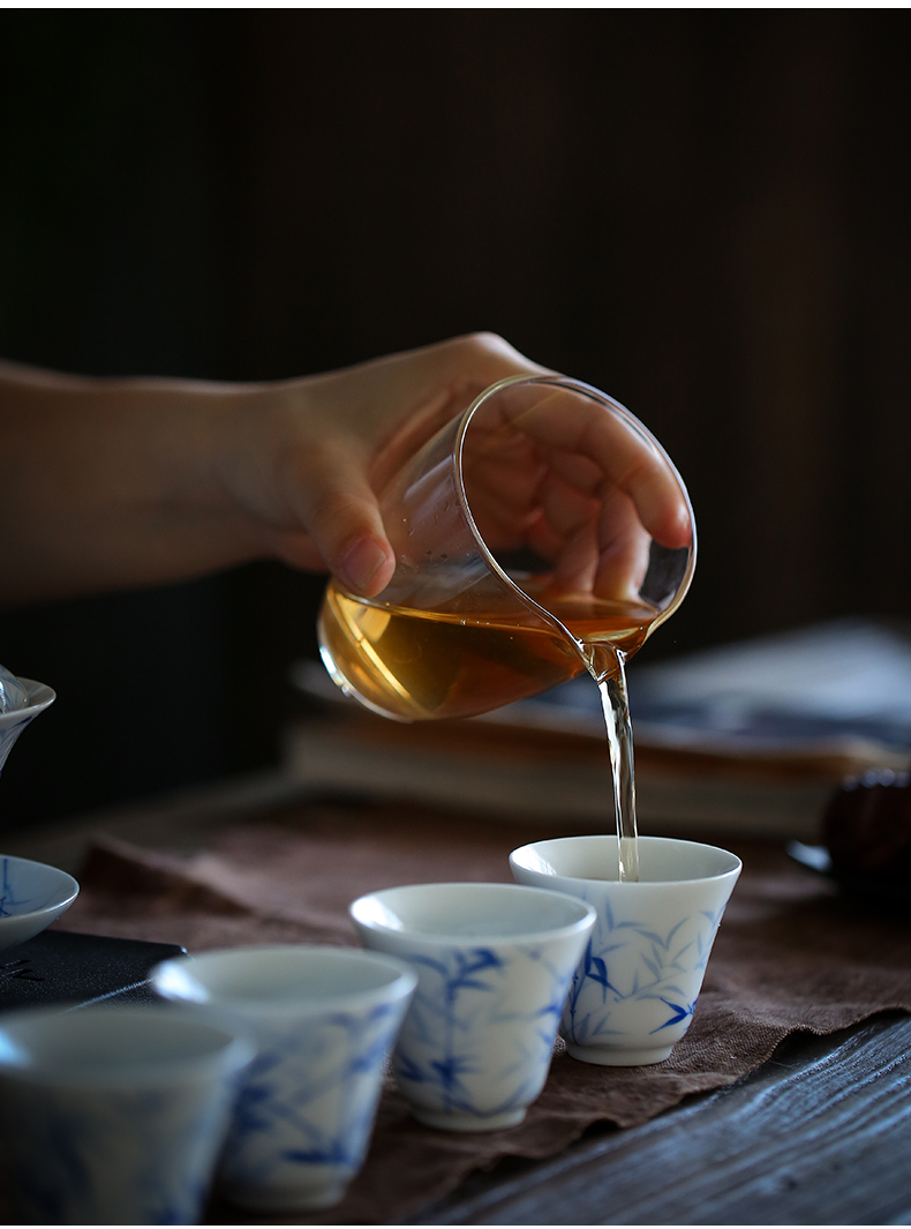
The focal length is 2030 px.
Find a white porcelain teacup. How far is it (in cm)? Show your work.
Position in the image: (298, 1062)
Opposite edges: (292, 944), (305, 1207)
Span in the image = sqrt((305 - 292)^2 + (1207 - 944)^2) = 263 px
Actual span ≈ 5.6 cm
Depth = focal length * actual span / span in the image = 2030 * 5.6 / 263 = 43.2 cm
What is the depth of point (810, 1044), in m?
0.539
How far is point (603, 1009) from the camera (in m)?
0.514
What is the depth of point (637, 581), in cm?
63.5
